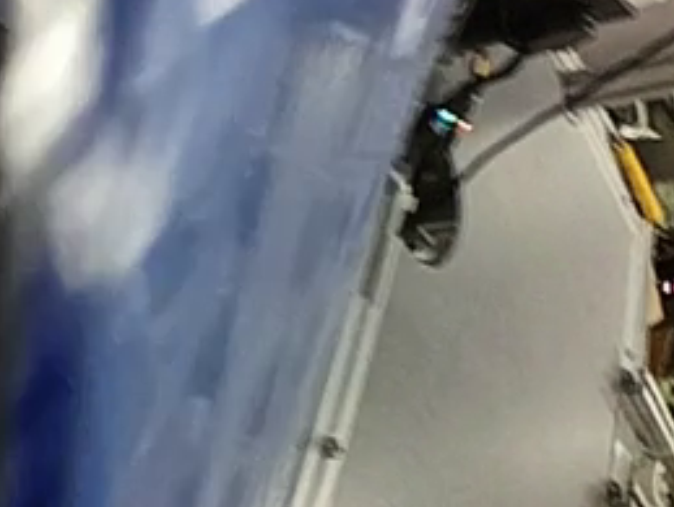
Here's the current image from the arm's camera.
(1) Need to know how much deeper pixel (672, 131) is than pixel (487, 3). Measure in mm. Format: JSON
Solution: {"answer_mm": 2661}
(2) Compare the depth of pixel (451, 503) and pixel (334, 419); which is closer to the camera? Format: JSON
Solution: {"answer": "pixel (334, 419)"}
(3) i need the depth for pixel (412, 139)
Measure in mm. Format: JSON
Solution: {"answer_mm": 534}
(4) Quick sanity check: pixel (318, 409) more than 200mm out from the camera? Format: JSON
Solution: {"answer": true}
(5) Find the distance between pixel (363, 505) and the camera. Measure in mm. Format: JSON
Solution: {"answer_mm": 458}
